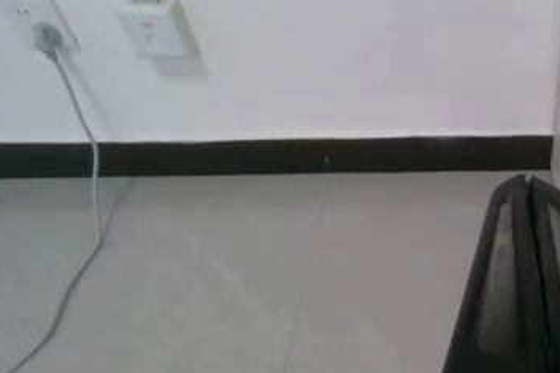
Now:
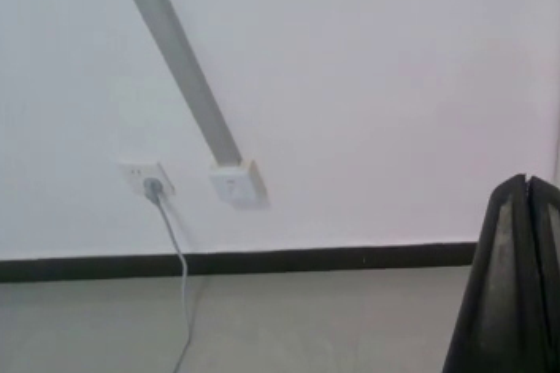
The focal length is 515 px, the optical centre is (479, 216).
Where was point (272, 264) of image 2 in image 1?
[210, 161]
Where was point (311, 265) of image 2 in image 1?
[260, 165]
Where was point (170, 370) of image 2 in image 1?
[68, 280]
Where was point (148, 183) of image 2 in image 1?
[39, 29]
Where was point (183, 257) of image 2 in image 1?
[97, 148]
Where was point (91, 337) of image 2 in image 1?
out of view
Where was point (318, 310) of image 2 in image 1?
[265, 216]
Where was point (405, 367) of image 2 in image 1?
[370, 280]
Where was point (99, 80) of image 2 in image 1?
out of view
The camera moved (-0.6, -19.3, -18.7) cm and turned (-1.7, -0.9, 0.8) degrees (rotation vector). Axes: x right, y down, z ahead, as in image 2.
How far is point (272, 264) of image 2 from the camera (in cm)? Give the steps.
Same point in image 1: (210, 161)
Lens distortion: small
Without the rotation = (210, 161) rotated by (1.7, 0.9, -0.8) degrees = (218, 150)
Parallax in y = 150 − 264 = -114 px
Pixels from centre = 150 − 216 = -66 px
Depth = (focal length × move down − pixels from centre × move ahead) / parallax = (515 × (-19.3) − (-66) × (-18.7)) / (-114) = (-9939.5 − 1234.2) / (-114) = -11173.7 / (-114) = 98.0 cm
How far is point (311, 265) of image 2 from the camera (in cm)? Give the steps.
Same point in image 1: (260, 165)
Lens distortion: small
Without the rotation = (260, 165) rotated by (1.7, 0.9, -0.8) degrees = (268, 153)
Parallax in y = 153 − 265 = -112 px
Pixels from centre = 153 − 216 = -63 px
Depth = (focal length × move down − pixels from centre × move ahead) / parallax = (515 × (-19.3) − (-63) × (-18.7)) / (-112) = (-9939.5 − 1178.1) / (-112) = -11117.6 / (-112) = 99.3 cm
